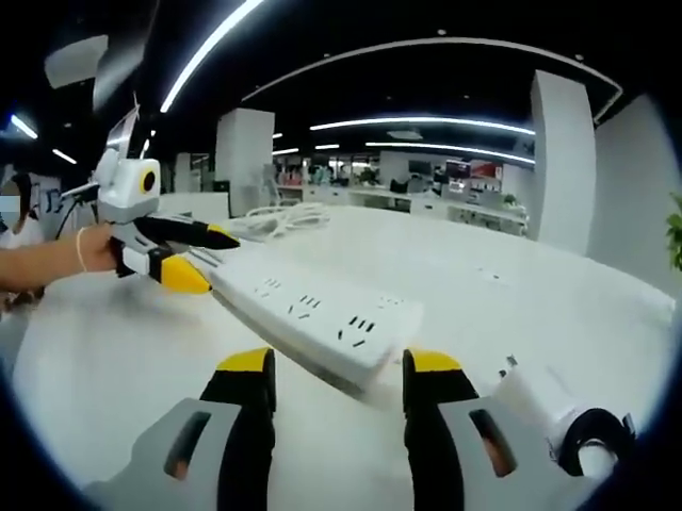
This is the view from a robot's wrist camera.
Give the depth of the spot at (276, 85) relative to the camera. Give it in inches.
129.3 inches
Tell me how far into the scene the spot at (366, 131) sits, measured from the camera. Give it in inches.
180.9 inches
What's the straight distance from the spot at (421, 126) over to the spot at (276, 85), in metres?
3.190 metres
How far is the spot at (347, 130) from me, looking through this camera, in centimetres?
466.8 centimetres
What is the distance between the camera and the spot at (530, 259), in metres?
0.394 metres
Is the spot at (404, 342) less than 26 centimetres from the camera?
yes
